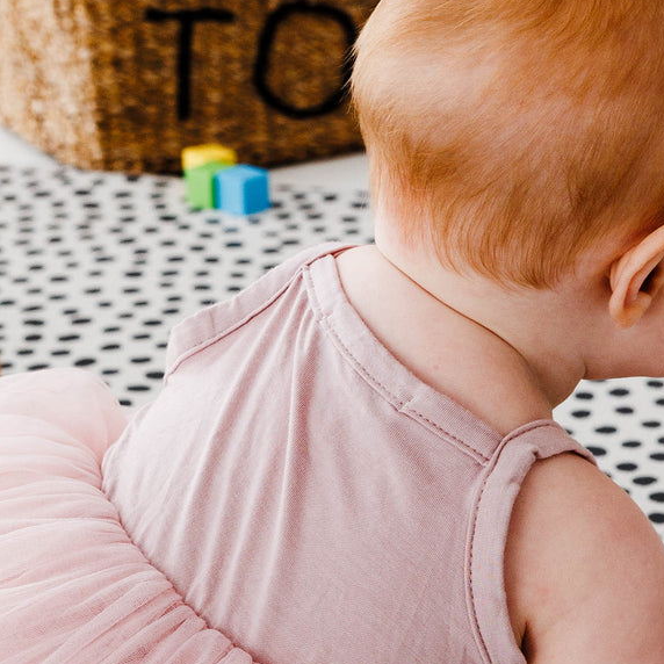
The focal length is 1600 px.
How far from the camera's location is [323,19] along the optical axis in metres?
1.82

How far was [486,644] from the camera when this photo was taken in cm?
62

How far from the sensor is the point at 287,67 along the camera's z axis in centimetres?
182

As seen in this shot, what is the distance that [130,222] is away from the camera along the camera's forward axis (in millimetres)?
1708

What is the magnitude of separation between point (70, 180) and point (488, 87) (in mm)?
1293

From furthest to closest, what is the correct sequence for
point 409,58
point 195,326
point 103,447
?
point 103,447 > point 195,326 > point 409,58

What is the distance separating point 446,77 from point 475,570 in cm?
19

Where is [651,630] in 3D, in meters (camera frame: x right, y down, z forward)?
(0.12, 0.12, 0.61)

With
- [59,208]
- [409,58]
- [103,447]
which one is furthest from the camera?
[59,208]

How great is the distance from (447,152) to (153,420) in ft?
0.69

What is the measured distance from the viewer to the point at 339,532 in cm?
63

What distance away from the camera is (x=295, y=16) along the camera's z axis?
180cm

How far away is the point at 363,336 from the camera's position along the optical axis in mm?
652

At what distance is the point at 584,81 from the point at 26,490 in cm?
33

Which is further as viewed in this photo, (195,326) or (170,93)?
(170,93)

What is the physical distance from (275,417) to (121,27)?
45.4 inches

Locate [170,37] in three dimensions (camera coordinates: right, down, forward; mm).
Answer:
(-175, -318, 1763)

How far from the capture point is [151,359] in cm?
139

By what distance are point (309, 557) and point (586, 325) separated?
0.15 meters

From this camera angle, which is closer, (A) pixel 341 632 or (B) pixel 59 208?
(A) pixel 341 632

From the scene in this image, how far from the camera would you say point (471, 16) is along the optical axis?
0.60 meters

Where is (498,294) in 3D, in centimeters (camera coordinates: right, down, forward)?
(7, -1, 64)

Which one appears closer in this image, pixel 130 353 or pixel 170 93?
pixel 130 353
